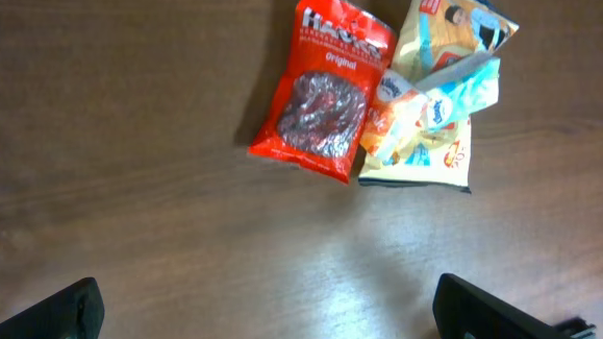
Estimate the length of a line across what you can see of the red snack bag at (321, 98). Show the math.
Physical span ≈ 15.5 cm
Edges: (300, 164), (353, 6)
Span in the image = √((353 - 300)² + (164 - 6)²) = 167 px
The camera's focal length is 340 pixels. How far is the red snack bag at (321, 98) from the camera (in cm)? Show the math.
Depth = focal length · physical span / span in the image = 340 · 15.5 / 167 = 31.6 cm
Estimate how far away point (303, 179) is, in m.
0.364
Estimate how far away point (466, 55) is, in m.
0.331
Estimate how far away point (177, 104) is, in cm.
31.3
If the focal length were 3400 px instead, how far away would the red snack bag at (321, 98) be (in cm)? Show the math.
Depth = focal length · physical span / span in the image = 3400 · 15.5 / 167 = 315.6 cm
